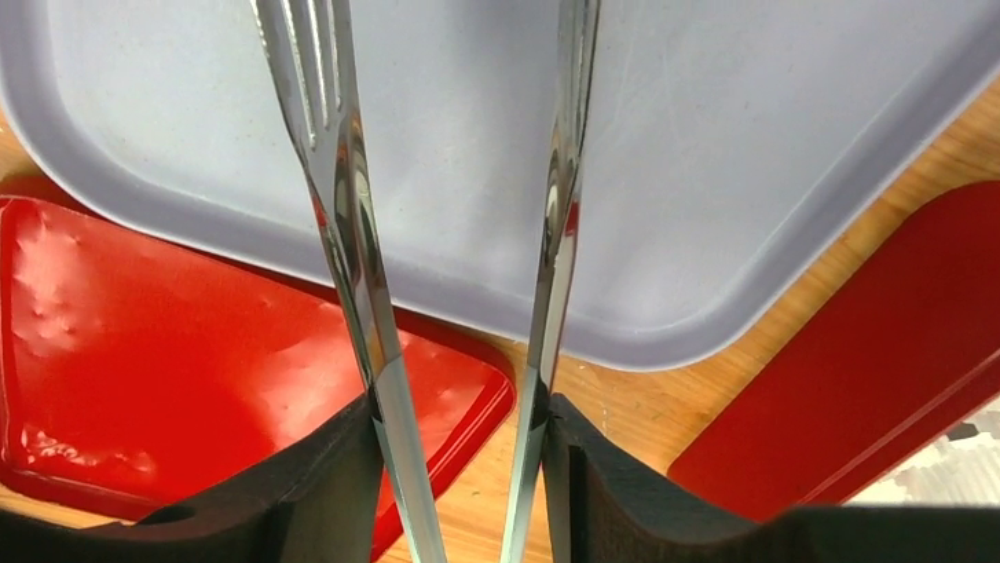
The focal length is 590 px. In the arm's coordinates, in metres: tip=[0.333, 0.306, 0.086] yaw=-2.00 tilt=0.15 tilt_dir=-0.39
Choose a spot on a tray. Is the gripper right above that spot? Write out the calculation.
Tray: at (773, 102)
Where the gripper would land: (470, 268)
Error right in the image ~ 0.081 m
Error up in the image ~ 0.057 m
Image right, in the arm's axes = (cos(yaw), sin(yaw)) = (cos(-2.00), sin(-2.00)) = (-0.416, -0.909)
Image up, in the arm's axes = (-sin(yaw), cos(yaw)) = (0.909, -0.416)
Move = error right * image right + error up * image up = 0.081 * (-0.416, -0.909) + 0.057 * (0.909, -0.416) = (0.018, -0.097) m
Target = tip + move = (0.333, 0.306) + (0.018, -0.097) = (0.351, 0.209) m
Length of the move = sqrt(0.018**2 + (-0.097)**2) = 0.099 m
Lined up (within 0.02 m)? 0.099 >= 0.02, so no
